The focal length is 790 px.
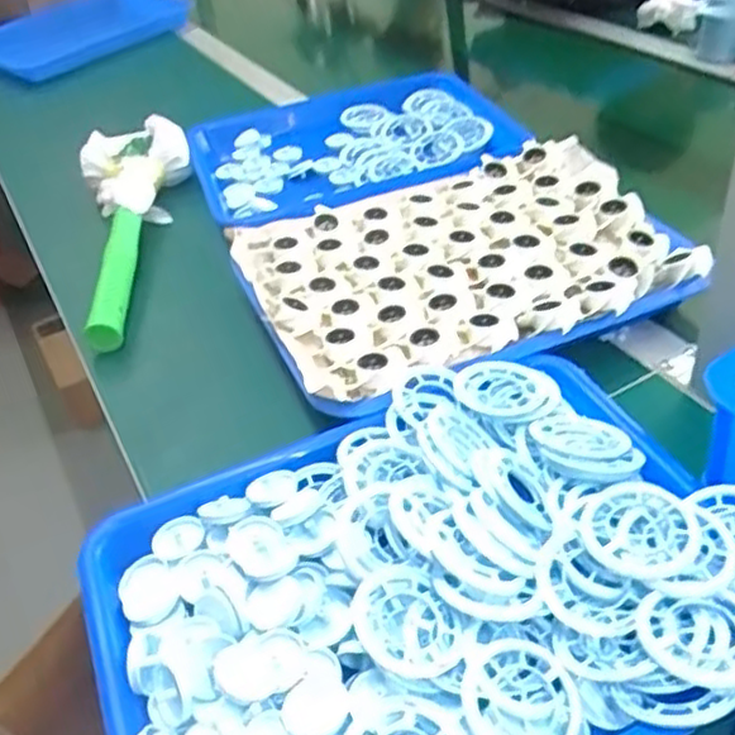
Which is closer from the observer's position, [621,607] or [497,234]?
[621,607]

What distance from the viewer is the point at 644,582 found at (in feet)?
1.27

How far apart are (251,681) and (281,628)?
0.03 metres

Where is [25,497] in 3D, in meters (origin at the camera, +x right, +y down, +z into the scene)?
(-0.674, 0.257, 1.566)

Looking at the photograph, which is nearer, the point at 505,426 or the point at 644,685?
the point at 644,685

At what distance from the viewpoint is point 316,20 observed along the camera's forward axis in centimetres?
187.5

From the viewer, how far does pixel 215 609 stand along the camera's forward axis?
42.7 cm

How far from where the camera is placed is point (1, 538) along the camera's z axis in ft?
5.16

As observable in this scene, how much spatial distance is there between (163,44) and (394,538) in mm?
1164

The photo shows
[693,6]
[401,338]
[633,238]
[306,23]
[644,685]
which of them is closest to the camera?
[644,685]

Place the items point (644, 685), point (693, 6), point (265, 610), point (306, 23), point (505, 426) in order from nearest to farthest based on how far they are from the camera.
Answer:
point (644, 685)
point (265, 610)
point (505, 426)
point (693, 6)
point (306, 23)

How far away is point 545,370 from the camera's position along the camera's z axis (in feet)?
1.77

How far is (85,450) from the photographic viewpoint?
1.56 m

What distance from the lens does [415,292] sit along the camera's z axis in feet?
1.99

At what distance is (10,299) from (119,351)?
1544 millimetres

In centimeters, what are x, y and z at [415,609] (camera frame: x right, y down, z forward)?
(2.4, 12.1, 40.0)

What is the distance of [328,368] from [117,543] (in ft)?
0.61

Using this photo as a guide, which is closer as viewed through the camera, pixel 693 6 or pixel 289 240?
pixel 289 240

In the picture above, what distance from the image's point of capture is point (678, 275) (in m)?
0.58

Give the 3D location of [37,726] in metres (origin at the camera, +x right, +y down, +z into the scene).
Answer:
(-0.415, 0.451, 1.000)

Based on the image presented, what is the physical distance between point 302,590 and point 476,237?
352 millimetres

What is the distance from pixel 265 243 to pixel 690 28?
72.7 centimetres

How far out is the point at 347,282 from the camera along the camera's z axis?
63.2 centimetres
